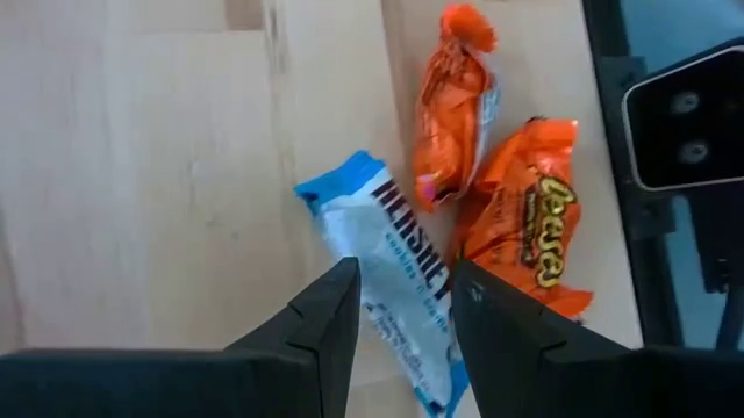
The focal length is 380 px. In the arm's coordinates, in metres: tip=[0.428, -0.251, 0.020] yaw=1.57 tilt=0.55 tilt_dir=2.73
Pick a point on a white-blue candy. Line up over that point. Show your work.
White-blue candy: pixel (395, 292)
Going straight down, the gripper lands at: (401, 277)
Offset right in the picture ≈ -0.002 m
Offset up in the picture ≈ -0.004 m
Picture right, in the arm's axes = (cos(yaw), sin(yaw)) = (cos(1.57), sin(1.57)) = (0.001, 1.000)
Picture up, in the arm's axes = (-sin(yaw), cos(yaw)) = (-1.000, 0.001)
Move = offset right · picture right + offset up · picture up = -0.002 · (0.001, 1.000) + (-0.004) · (-1.000, 0.001) = (0.004, -0.002) m
Goal = tip + move = (0.428, -0.251) + (0.004, -0.002) = (0.432, -0.253) m
Length of the move = √(0.004² + (-0.002)²) = 0.004 m
Lined up before moving (within 0.02 m)? 0.004 < 0.02, so yes
